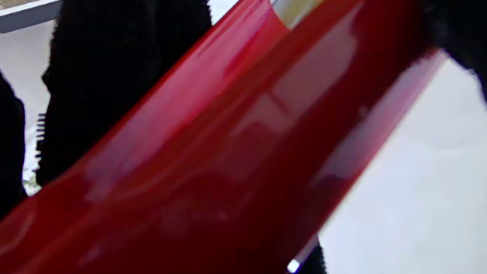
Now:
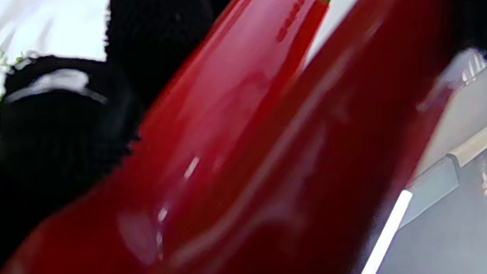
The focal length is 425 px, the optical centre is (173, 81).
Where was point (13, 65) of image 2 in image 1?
hidden
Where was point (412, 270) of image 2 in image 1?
out of view
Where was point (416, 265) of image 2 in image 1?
out of view
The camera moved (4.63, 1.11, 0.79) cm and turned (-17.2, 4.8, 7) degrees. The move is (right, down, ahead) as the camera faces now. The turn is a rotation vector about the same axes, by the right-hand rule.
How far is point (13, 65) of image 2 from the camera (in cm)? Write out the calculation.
In image 1: hidden, so can't triangulate
Depth by eye ≈ 50.0 cm
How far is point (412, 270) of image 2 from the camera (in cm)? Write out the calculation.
In image 1: out of view, so can't triangulate
Depth by eye ≈ 65.8 cm
